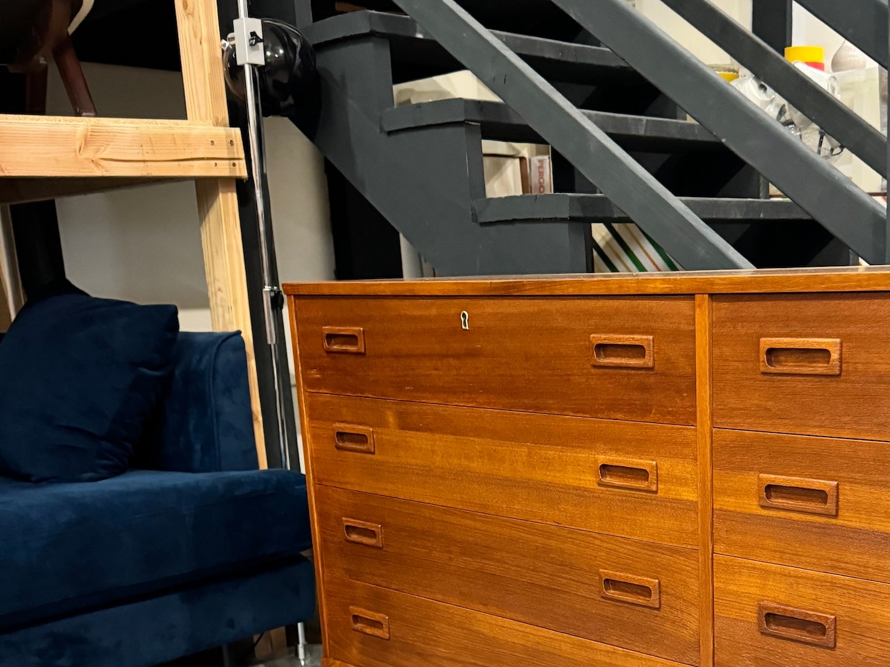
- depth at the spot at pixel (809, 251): 3.63 m
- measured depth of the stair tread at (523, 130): 3.34 m
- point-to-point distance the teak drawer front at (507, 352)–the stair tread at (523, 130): 0.82 m
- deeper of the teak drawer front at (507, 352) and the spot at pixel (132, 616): the spot at pixel (132, 616)
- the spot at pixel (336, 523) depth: 3.05 m
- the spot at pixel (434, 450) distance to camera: 2.84 m
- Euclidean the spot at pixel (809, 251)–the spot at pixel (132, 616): 1.58 m
